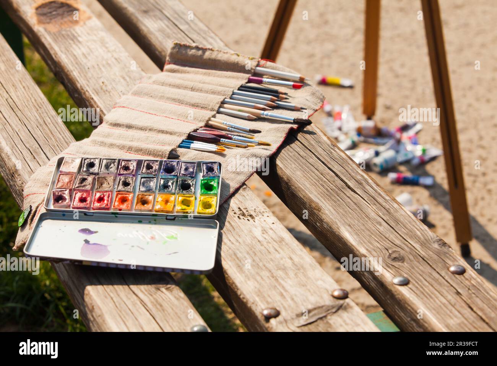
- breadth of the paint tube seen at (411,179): 2 centimetres.
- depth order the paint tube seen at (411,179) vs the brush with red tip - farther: The paint tube.
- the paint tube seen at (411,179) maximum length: 10 centimetres.
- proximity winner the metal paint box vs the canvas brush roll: The metal paint box.
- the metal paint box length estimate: 21 centimetres.
